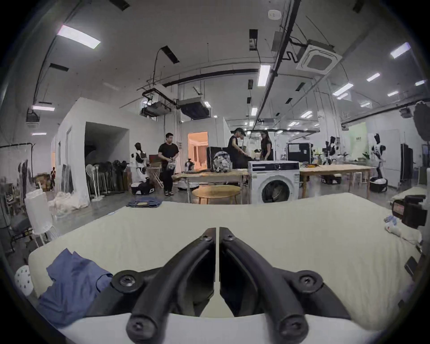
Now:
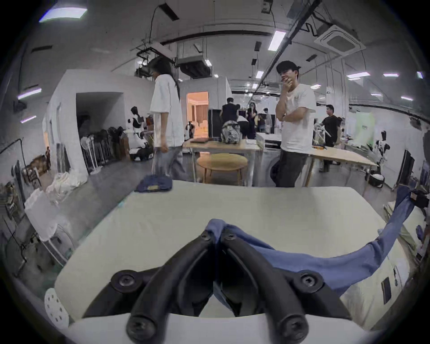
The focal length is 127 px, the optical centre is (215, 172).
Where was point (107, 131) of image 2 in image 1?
[111, 163]
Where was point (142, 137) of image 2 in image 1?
[144, 172]
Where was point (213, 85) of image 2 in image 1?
[212, 125]
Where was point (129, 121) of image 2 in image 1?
[132, 155]
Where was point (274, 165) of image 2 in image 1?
[265, 188]
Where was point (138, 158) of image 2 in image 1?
[139, 192]
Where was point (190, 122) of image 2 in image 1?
[190, 159]
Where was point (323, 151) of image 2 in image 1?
[317, 168]
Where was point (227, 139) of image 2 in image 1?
[218, 168]
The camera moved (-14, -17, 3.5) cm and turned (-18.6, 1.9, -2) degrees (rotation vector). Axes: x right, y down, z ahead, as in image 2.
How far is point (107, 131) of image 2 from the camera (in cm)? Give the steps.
Match in image 1: (111, 163)
Lens distortion: too large to triangulate
Depth by eye ≈ 332.7 cm
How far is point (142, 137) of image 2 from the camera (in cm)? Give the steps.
Match in image 1: (144, 172)
Lens distortion: too large to triangulate
Depth by eye ≈ 311.3 cm
